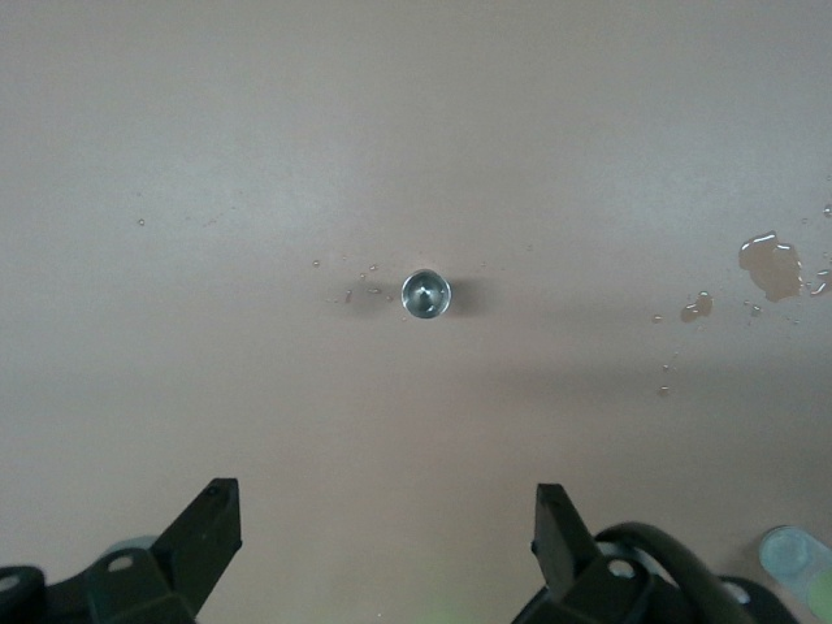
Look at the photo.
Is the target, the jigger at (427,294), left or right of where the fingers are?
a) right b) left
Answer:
a
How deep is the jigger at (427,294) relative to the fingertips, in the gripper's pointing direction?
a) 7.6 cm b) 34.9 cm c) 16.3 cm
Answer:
b
